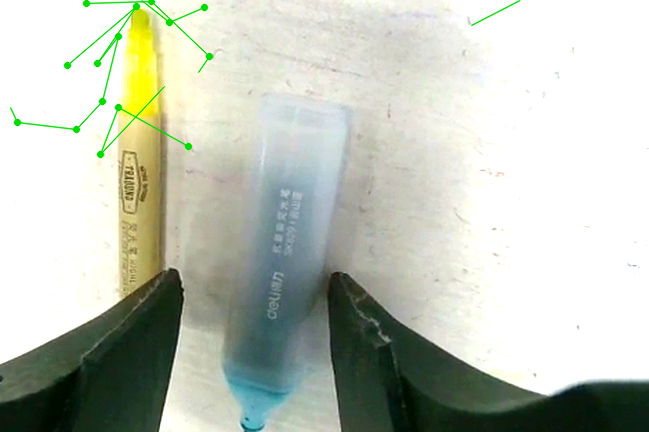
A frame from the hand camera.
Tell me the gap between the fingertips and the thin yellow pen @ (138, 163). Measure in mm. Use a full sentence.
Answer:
The Euclidean distance from the gripper fingertips to the thin yellow pen @ (138, 163) is 45 mm.
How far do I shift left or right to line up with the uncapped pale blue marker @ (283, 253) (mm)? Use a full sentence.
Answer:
The sideways correction needed to align the end effector with the uncapped pale blue marker @ (283, 253) is 8 mm right.
